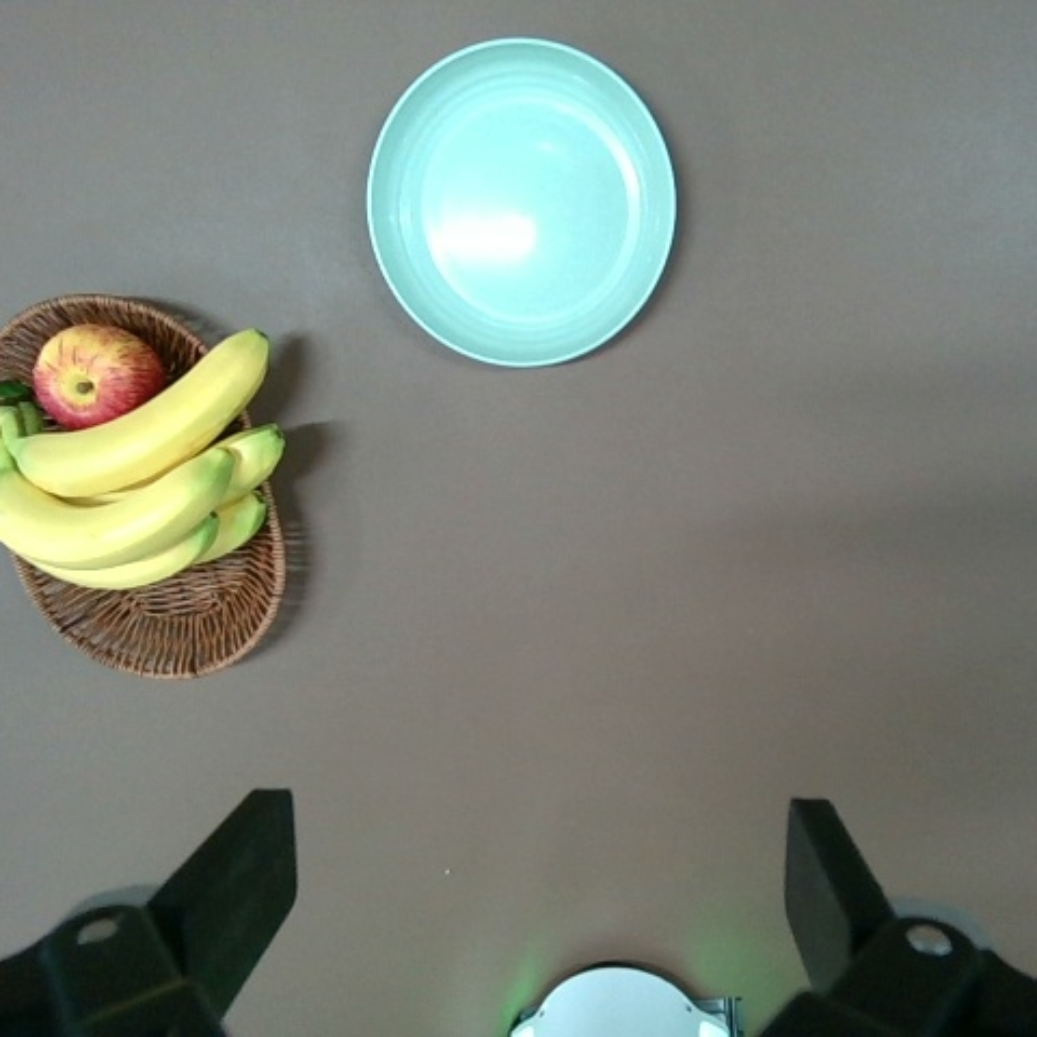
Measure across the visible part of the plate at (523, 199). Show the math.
True size ≈ 19.8 cm
Edge pixels: (368, 203), (675, 203)
Apparent size = 675 − 368 = 307 px
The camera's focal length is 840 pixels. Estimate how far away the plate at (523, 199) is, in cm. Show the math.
Depth = focal length × true size / apparent size = 840 × 19.8 / 307 = 54.2 cm
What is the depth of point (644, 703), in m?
0.64
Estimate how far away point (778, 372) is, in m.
0.57
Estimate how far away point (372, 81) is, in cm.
54.0
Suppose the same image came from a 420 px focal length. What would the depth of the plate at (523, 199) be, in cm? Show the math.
Depth = focal length × true size / apparent size = 420 × 19.8 / 307 = 27.1 cm
